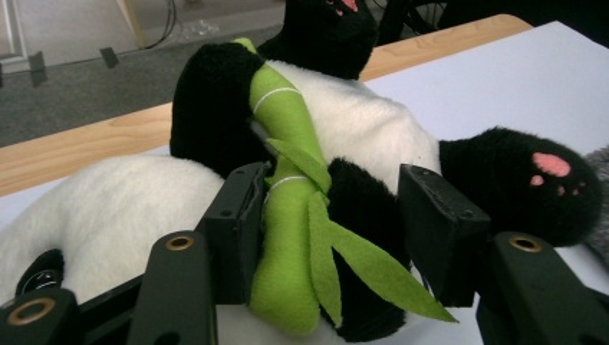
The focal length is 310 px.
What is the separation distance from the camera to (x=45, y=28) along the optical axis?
140.3 cm

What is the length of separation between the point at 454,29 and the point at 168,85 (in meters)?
1.175

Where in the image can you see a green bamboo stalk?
(287, 178)

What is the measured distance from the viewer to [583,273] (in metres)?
0.214

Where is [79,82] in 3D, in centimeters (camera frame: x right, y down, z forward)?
(-91.3, -36.6, 125.4)

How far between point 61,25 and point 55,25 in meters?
0.022

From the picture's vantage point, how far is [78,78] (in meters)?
1.265

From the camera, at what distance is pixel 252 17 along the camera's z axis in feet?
5.485

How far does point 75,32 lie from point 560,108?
1.804m

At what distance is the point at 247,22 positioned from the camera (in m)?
1.641

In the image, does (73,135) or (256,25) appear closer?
(73,135)

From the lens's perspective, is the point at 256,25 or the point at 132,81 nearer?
the point at 132,81

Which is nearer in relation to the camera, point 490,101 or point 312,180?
point 312,180

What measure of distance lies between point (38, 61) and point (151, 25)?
482 millimetres

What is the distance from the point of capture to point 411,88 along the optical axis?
319 mm

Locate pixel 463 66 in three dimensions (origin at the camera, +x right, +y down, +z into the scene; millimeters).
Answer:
(181, -121, 353)

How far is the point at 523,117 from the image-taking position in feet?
1.034

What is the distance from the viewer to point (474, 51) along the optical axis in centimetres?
37.7
